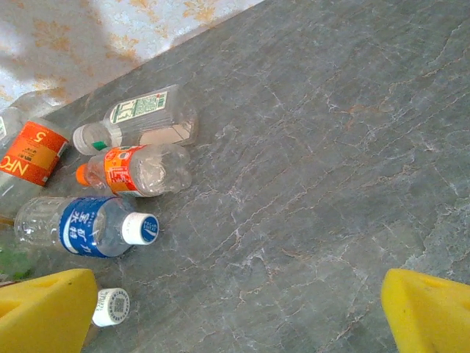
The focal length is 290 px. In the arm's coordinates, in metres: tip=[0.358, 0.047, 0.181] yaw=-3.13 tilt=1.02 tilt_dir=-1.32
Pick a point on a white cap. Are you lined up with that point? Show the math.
White cap: pixel (113, 305)
Spot straight below the gripper: (315, 314)
Gap right in the picture ≈ -0.163 m
Gap up in the picture ≈ 0.009 m
Picture right, in the arm's axes = (cos(yaw), sin(yaw)) = (cos(-3.13), sin(-3.13)) = (-1.000, -0.012)
Picture up, in the arm's axes = (-sin(yaw), cos(yaw)) = (0.012, -1.000)
Move = gap right * picture right + gap up * picture up = -0.163 * (-1.000, -0.012) + 0.009 * (0.012, -1.000) = (0.163, -0.007) m
New position = tip + move = (0.358, 0.047) + (0.163, -0.007) = (0.521, 0.040) m
Length of the move = sqrt(0.163^2 + (-0.007)^2) = 0.163 m
Lined up (within 0.02 m)? 0.163 >= 0.02, so no
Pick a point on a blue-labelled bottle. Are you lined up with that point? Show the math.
Blue-labelled bottle: pixel (98, 227)
Spot straight below the gripper: (315, 314)
Gap right in the picture ≈ -0.181 m
Gap up in the picture ≈ 0.075 m
Picture right, in the arm's axes = (cos(yaw), sin(yaw)) = (cos(-3.13), sin(-3.13)) = (-1.000, -0.012)
Picture up, in the arm's axes = (-sin(yaw), cos(yaw)) = (0.012, -1.000)
Move = gap right * picture right + gap up * picture up = -0.181 * (-1.000, -0.012) + 0.075 * (0.012, -1.000) = (0.182, -0.073) m
New position = tip + move = (0.358, 0.047) + (0.182, -0.073) = (0.540, -0.026) m
Length of the move = sqrt(0.182^2 + (-0.073)^2) = 0.196 m
Lined up (within 0.02 m)? 0.196 >= 0.02, so no
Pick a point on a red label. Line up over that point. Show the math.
Red label: pixel (31, 158)
Spot straight below the gripper: (315, 314)
Gap right in the picture ≈ -0.340 m
Gap up in the picture ≈ 0.195 m
Picture right, in the arm's axes = (cos(yaw), sin(yaw)) = (cos(-3.13), sin(-3.13)) = (-1.000, -0.012)
Picture up, in the arm's axes = (-sin(yaw), cos(yaw)) = (0.012, -1.000)
Move = gap right * picture right + gap up * picture up = -0.340 * (-1.000, -0.012) + 0.195 * (0.012, -1.000) = (0.342, -0.191) m
New position = tip + move = (0.358, 0.047) + (0.342, -0.191) = (0.700, -0.144) m
Length of the move = sqrt(0.342^2 + (-0.191)^2) = 0.392 m
Already lined up (within 0.02 m)? 0.392 >= 0.02, so no
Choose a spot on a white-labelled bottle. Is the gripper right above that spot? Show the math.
White-labelled bottle: pixel (158, 117)
Spot straight below the gripper: (315, 314)
Gap right in the picture ≈ -0.133 m
Gap up in the picture ≈ 0.196 m
Picture right, in the arm's axes = (cos(yaw), sin(yaw)) = (cos(-3.13), sin(-3.13)) = (-1.000, -0.012)
Picture up, in the arm's axes = (-sin(yaw), cos(yaw)) = (0.012, -1.000)
Move = gap right * picture right + gap up * picture up = -0.133 * (-1.000, -0.012) + 0.196 * (0.012, -1.000) = (0.135, -0.194) m
New position = tip + move = (0.358, 0.047) + (0.135, -0.194) = (0.493, -0.147) m
Length of the move = sqrt(0.135^2 + (-0.194)^2) = 0.236 m
Lined up (within 0.02 m)? 0.236 >= 0.02, so no
